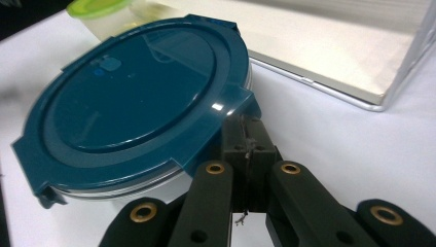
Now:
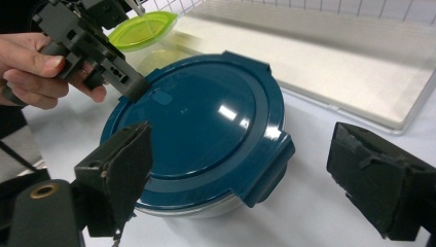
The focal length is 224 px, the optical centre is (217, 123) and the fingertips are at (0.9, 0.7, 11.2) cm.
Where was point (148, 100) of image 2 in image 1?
[94, 67]
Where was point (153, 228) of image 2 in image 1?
[104, 217]
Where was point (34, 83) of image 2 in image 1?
out of view
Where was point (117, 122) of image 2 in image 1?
[56, 92]
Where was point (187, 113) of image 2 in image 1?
[135, 78]
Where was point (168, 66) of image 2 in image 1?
[124, 32]
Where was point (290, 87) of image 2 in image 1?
[264, 59]
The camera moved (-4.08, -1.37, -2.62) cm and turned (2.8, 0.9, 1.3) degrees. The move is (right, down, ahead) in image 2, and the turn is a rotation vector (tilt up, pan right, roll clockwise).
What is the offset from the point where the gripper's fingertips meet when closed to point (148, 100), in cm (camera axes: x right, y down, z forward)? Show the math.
In image 1: (94, 67)
Lens distortion: small
With the camera's turn undone = (94, 67) rotated by (-2.8, -0.9, -1.3) degrees = (90, 81)
Parallax in x = 90 - 148 = -58 px
Pixels from centre = 90 - 217 = -127 px
Depth = (focal length * move right - pixels from centre * move ahead) / parallax = (224 * (-4.08) - (-127) * (-2.62)) / (-58) = (-913.92 - 332.74) / (-58) = -1246.66 / (-58) = 21.5 cm
Right of the camera = (x - centre x) * depth / focal length = (148 - 217) * 21.5 / 224 = -6.6 cm
Down from the camera = (y - centre y) * depth / focal length = (100 - 123) * 21.5 / 224 = -2.2 cm
From the fingertips = (right, down, depth) - fingertips = (-6.6, -2.2, 21.5) - (0.9, 0.7, 11.2) = (-7.5, -2.9, 10.3) cm
Between the fingers? no
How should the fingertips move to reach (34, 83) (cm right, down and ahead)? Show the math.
In image 1: out of view, so can't triangulate
Depth ~ 21.9 cm
Right of the camera ~ -18.1 cm
Down from the camera ~ -3.9 cm
From the fingertips = (right, down, depth) - fingertips = (-18.1, -3.9, 21.9) - (0.9, 0.7, 11.2) = (-19.0, -4.6, 10.7) cm
Between the fingers? no
